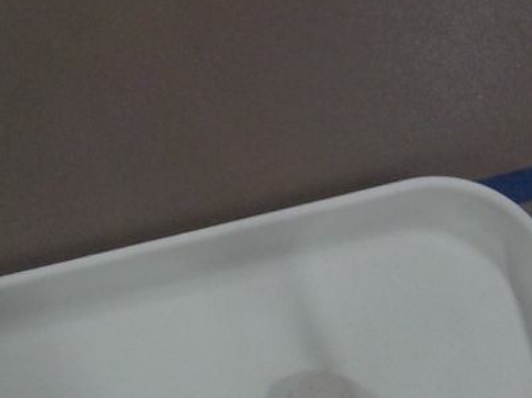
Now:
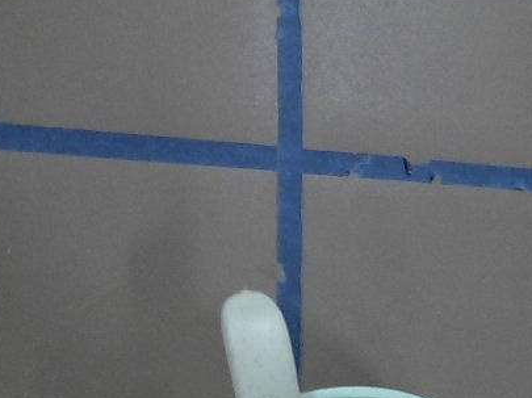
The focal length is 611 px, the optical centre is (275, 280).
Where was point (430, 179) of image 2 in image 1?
out of view
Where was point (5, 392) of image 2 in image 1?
out of view
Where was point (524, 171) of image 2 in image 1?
out of view
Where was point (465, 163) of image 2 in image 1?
out of view
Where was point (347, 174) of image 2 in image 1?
out of view
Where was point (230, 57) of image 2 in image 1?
out of view
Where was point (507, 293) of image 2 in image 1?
out of view
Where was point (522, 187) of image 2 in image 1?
out of view
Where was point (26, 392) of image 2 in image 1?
out of view
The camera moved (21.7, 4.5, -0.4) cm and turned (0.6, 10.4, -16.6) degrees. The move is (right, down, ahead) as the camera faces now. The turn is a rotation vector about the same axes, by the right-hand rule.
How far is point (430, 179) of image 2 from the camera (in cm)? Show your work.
Same point in image 1: out of view, so can't triangulate
Depth: about 24.4 cm
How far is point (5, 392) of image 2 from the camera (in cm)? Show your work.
Same point in image 1: out of view, so can't triangulate
Depth: about 20.1 cm
